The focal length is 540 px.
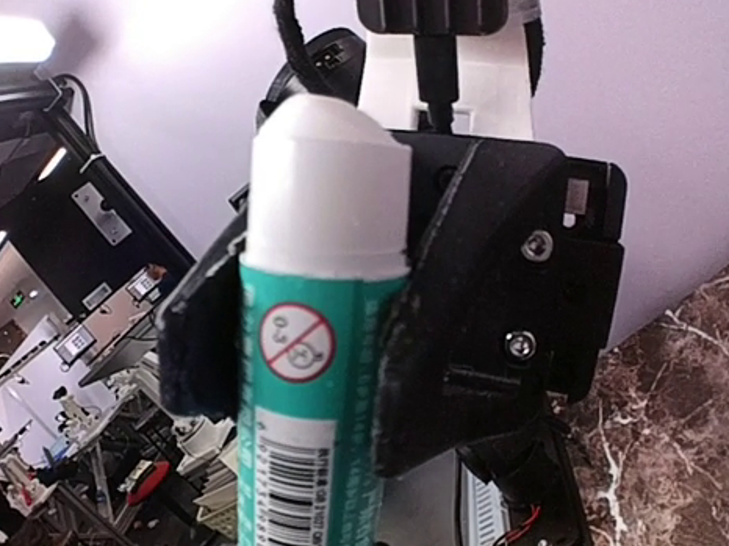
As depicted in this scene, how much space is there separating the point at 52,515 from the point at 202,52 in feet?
9.878

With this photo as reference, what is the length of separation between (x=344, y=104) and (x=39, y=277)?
2.647 ft

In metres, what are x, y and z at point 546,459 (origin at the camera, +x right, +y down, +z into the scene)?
(0.192, 0.189, 0.513)

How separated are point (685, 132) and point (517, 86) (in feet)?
1.920

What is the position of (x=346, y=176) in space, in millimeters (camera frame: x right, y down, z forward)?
(-2, -11, 62)

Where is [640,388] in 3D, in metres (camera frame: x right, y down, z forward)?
(0.317, 0.127, 0.548)

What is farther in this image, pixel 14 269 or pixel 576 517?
pixel 14 269

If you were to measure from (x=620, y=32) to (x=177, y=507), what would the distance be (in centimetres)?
313.1

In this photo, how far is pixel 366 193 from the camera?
0.209ft

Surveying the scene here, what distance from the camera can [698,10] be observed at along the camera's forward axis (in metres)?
0.529

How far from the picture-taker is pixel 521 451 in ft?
1.568

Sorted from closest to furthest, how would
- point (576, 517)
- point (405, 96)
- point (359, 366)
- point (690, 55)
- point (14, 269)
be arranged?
point (359, 366)
point (405, 96)
point (576, 517)
point (690, 55)
point (14, 269)

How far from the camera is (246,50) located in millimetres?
600

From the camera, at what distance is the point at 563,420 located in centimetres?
59.9

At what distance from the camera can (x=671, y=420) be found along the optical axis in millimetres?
476

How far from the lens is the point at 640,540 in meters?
0.390

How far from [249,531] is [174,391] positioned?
2.8 cm

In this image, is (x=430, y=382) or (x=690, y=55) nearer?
(x=430, y=382)

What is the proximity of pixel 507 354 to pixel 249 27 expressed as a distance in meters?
0.596

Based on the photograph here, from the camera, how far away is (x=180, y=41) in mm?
600

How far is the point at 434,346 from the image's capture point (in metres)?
0.068

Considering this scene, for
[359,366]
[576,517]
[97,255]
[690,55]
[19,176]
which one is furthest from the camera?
[19,176]

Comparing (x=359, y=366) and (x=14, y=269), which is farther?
(x=14, y=269)
